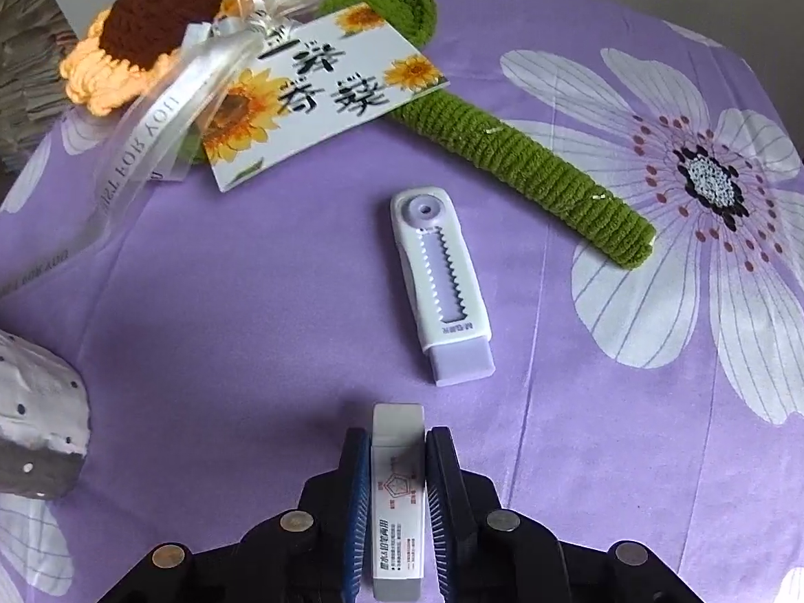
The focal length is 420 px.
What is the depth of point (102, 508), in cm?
13.2
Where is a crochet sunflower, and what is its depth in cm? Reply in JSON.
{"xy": [159, 18], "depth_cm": 17.4}
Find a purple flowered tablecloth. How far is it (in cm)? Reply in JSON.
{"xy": [606, 480], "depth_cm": 12.7}
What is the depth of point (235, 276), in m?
0.166
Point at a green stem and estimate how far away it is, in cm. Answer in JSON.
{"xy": [524, 163], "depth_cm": 15.2}
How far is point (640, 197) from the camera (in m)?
0.169
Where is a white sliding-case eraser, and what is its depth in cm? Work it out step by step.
Pixel: (445, 287)
Edge pixels: (407, 293), (476, 276)
Size in pixels = sqrt((476 - 407)^2 + (293 - 276)^2) = 71 px
Physical size: about 2.4 cm
Depth = focal length * physical size / size in pixels = 420 * 2.4 / 71 = 14.2 cm
